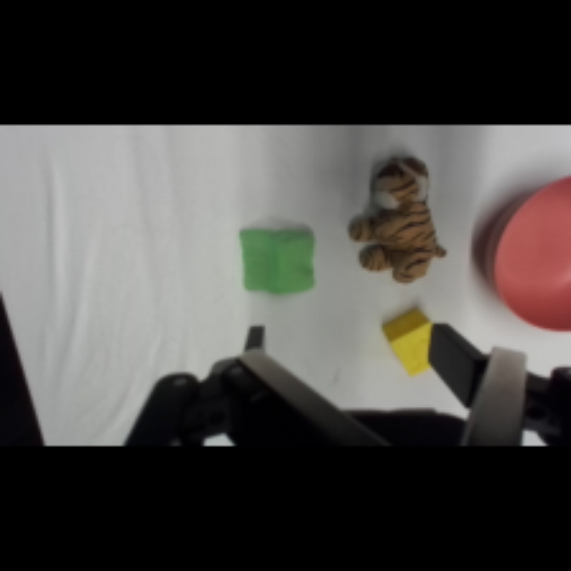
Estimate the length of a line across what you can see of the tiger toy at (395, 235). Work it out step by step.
True size ≈ 13.3 cm
Edge pixels: (380, 164), (405, 281)
Size in pixels = √((405 - 380)² + (281 - 164)²) = 120 px
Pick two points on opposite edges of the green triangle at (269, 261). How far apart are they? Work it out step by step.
True size ≈ 9.0 cm
Edge pixels: (243, 261), (312, 261)
Size in pixels = 312 - 243 = 69 px
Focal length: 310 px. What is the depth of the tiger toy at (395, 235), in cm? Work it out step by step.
Depth = focal length × true size / size in pixels = 310 × 13.3 / 120 = 34.4 cm
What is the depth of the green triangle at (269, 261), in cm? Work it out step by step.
Depth = focal length × true size / size in pixels = 310 × 9.0 / 69 = 40.4 cm
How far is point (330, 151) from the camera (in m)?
0.38
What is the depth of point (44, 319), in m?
0.47
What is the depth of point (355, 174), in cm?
38.0
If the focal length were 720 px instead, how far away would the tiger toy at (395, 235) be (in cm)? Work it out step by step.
Depth = focal length × true size / size in pixels = 720 × 13.3 / 120 = 79.8 cm
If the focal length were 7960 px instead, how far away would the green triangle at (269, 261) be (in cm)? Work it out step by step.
Depth = focal length × true size / size in pixels = 7960 × 9.0 / 69 = 1038.3 cm
